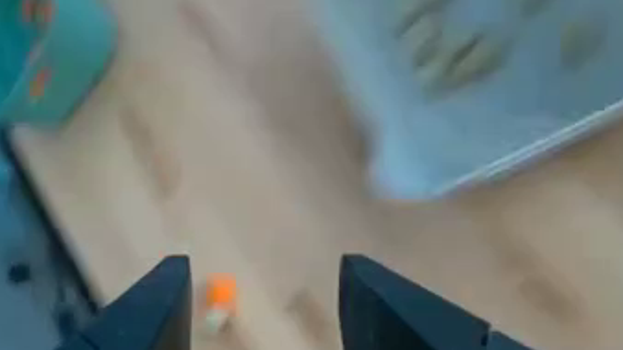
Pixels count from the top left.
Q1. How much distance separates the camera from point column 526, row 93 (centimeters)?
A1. 34.5

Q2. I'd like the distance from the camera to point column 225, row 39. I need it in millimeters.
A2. 445

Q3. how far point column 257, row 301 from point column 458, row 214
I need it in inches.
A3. 5.7

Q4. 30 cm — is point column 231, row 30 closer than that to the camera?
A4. no

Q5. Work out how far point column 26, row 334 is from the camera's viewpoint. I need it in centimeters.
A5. 169.6

